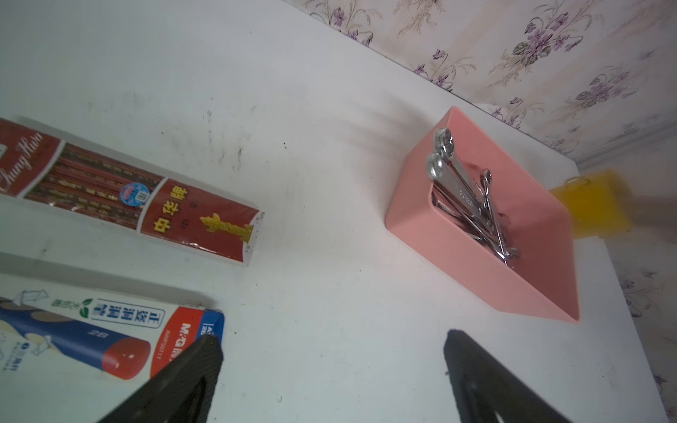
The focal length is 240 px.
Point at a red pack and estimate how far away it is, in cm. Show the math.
Pixel: (127, 198)
Edge pixels: (113, 223), (132, 166)
Span in pixels = sqrt((132 - 113)^2 + (223 - 166)^2) = 60 px
Physical span: about 4.8 cm
Distance = focal length * physical span / span in pixels = 240 * 4.8 / 60 = 19.2 cm
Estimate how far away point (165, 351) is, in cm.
16.9
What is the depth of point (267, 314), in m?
0.214
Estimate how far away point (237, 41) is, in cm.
31.5
